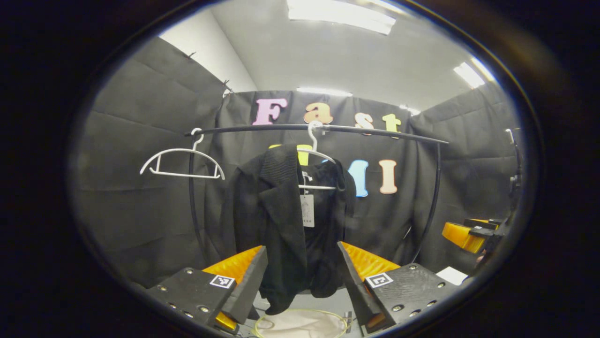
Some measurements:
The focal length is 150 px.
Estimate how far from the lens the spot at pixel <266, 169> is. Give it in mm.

Roughly 275 mm.

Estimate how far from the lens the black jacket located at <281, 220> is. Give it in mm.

Roughly 283 mm.

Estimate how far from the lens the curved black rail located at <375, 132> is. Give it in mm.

Roughly 357 mm.

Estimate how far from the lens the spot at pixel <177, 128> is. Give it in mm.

Roughly 680 mm.

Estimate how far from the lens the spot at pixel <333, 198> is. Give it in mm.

Roughly 416 mm.

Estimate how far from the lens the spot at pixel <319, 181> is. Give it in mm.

Roughly 422 mm.

